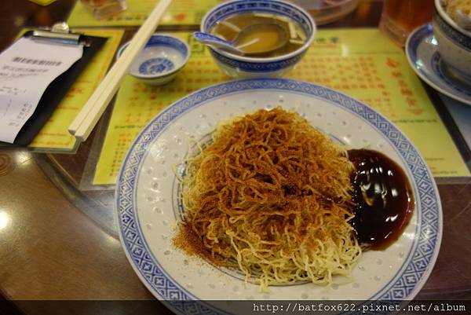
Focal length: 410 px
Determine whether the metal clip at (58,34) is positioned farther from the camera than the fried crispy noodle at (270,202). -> Yes.
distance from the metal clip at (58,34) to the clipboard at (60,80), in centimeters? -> 7.3 centimeters.
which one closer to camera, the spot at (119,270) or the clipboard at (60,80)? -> The spot at (119,270).
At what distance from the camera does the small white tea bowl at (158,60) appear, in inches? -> 18.1 inches.
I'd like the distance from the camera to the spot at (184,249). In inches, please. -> 11.8 inches.
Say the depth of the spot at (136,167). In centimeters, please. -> 33.2 centimeters.
